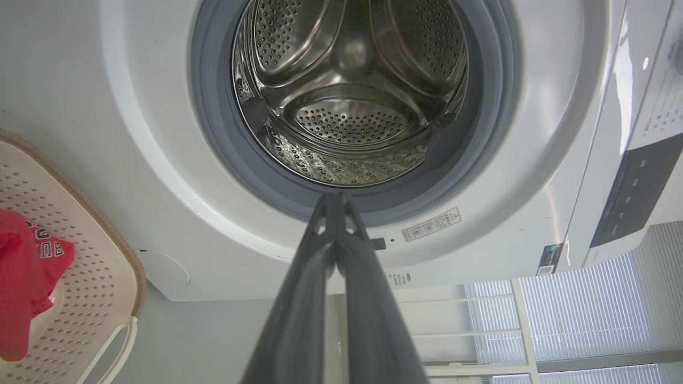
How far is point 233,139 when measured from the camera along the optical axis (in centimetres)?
34.2

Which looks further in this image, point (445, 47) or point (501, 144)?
point (445, 47)

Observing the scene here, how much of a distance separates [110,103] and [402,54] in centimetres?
53.3

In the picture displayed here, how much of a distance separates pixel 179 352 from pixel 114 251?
0.351 metres

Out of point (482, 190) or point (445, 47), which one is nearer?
point (482, 190)

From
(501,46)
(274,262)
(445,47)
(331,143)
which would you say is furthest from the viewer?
(331,143)

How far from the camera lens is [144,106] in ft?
1.020

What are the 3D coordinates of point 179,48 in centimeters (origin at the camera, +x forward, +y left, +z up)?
(27.2, 16.8, 14.4)

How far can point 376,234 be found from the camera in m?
0.392

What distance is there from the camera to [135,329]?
0.346 m

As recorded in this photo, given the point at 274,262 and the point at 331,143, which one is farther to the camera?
the point at 331,143

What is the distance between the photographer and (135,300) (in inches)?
14.51

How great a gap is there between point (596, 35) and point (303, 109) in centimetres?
58.6

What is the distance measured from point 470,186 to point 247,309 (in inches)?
30.48

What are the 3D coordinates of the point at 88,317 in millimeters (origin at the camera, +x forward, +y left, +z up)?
(359, 357, -190)

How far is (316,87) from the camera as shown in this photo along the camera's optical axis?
2.170 feet

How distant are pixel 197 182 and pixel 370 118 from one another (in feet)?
1.553

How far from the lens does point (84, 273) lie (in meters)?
0.371

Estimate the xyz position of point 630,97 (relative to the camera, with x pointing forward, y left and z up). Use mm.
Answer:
(240, -285, 85)

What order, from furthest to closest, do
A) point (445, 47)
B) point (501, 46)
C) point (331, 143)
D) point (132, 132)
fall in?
point (331, 143) > point (445, 47) > point (132, 132) > point (501, 46)

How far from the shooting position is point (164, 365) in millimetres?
531

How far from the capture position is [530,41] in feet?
0.776

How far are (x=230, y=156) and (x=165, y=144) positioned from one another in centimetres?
8.5
